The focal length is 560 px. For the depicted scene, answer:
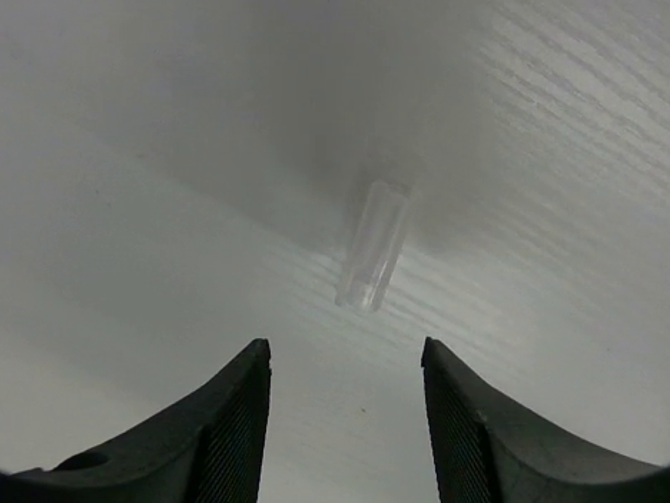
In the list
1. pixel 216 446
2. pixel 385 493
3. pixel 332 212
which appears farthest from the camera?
pixel 385 493

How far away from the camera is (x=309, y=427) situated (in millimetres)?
212

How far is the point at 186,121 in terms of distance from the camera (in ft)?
0.560

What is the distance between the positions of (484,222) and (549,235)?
0.066 ft

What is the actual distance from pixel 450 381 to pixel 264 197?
0.091 m

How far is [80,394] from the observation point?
0.221 metres

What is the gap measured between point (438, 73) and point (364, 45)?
22mm

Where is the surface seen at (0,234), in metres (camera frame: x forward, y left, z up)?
(0.196, 0.116, 0.006)

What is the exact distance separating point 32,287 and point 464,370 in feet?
0.533

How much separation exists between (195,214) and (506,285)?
0.336 feet

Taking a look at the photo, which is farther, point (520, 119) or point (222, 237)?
point (222, 237)

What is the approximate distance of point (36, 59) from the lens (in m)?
0.170

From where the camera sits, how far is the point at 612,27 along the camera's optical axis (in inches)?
5.70

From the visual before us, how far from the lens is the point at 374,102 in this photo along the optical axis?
0.161 m

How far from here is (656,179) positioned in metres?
0.158

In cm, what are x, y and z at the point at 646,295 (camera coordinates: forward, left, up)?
(17.3, -9.8, -1.4)

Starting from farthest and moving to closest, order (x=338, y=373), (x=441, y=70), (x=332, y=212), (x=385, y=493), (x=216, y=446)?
(x=385, y=493) → (x=338, y=373) → (x=332, y=212) → (x=441, y=70) → (x=216, y=446)

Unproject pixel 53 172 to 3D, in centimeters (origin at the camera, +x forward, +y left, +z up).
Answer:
(18.4, 9.1, 2.5)

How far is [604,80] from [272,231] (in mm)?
106

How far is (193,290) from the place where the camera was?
19.4 cm

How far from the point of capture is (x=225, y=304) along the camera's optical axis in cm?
19.5

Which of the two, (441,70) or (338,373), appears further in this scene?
(338,373)
